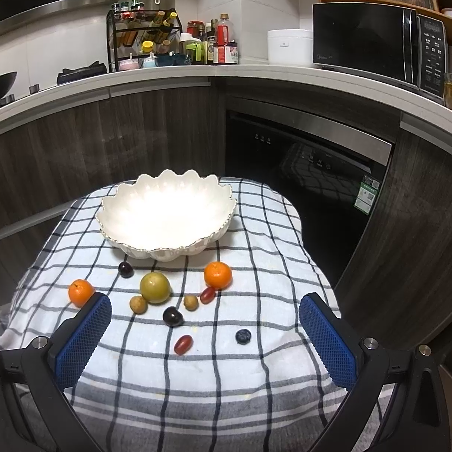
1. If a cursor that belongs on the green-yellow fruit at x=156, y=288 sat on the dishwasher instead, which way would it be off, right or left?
right
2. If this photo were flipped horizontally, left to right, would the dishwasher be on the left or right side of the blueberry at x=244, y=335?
left
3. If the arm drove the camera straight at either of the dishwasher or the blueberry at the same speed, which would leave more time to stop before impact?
the dishwasher
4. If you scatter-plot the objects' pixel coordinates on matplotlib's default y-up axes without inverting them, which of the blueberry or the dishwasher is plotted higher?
the blueberry
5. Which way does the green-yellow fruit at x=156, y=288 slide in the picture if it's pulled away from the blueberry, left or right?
left
